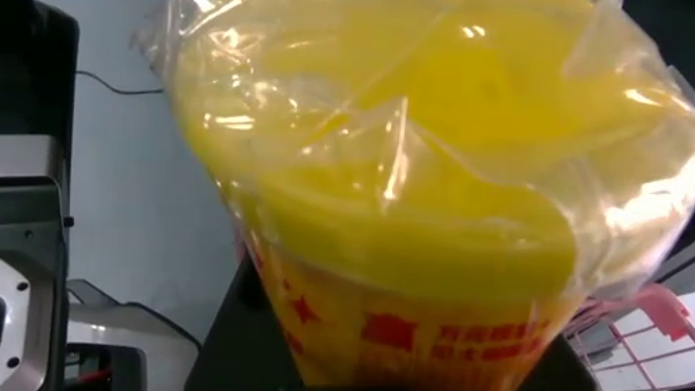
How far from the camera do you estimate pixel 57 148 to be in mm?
394

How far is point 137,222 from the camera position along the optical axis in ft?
3.638

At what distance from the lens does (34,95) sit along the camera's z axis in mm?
419

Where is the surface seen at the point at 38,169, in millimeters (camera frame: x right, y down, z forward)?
(-262, -22, 373)

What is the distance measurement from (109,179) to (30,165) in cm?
86.9

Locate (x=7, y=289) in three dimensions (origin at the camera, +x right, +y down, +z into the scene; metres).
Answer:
(-0.255, 0.071, 0.329)

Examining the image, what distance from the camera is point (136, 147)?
4.029 ft

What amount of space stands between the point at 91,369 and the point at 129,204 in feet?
1.581

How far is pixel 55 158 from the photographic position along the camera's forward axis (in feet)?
1.265

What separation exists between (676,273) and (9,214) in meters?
0.615

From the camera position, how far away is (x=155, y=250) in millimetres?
1076

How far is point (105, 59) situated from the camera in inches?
53.61

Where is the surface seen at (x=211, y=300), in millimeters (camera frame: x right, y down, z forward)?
(-310, 239, 1028)

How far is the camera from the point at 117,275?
1033 millimetres

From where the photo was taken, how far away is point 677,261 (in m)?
0.441
